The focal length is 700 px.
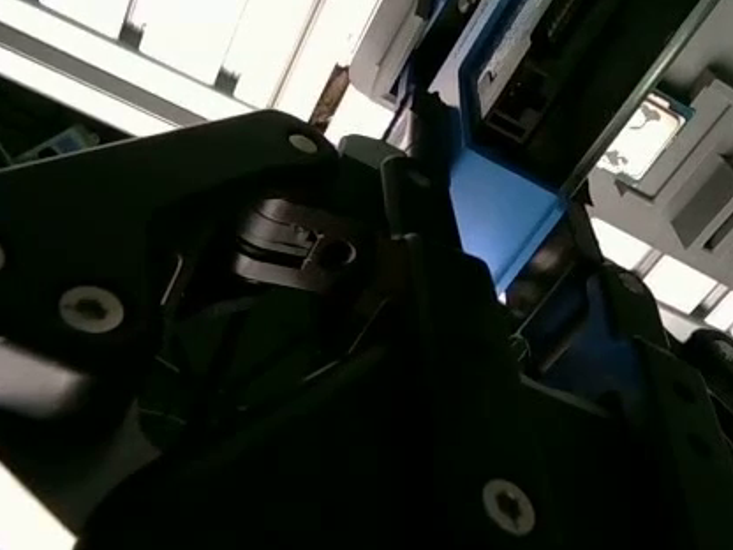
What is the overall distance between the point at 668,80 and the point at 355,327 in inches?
8.08

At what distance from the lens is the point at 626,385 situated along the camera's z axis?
96mm

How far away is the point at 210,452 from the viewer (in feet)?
0.223

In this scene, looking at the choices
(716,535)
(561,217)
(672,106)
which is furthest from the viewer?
(672,106)

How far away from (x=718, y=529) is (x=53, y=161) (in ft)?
0.280

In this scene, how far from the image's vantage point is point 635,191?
0.881 feet

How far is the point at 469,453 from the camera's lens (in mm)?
69

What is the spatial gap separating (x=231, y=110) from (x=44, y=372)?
23.5cm

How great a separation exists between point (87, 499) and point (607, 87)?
100 millimetres

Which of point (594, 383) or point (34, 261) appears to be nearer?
point (34, 261)

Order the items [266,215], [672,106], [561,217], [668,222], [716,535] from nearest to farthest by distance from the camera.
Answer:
1. [716,535]
2. [266,215]
3. [561,217]
4. [672,106]
5. [668,222]

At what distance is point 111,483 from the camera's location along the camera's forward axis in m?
0.067

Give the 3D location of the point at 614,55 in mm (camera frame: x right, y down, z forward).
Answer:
(43, -38, 116)

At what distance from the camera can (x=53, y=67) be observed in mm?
284

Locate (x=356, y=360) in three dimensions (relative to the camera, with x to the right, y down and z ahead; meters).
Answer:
(-0.001, 0.010, 0.085)

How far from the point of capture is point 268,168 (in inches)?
3.96

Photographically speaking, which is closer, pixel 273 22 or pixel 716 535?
pixel 716 535

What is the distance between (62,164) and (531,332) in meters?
0.083

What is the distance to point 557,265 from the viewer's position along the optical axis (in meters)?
0.128

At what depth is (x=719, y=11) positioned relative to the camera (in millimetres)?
234

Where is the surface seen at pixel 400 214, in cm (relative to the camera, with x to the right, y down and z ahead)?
(0.5, -0.9, 10.5)

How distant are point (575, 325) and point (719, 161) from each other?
0.615 ft

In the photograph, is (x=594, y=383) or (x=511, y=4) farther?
(x=511, y=4)
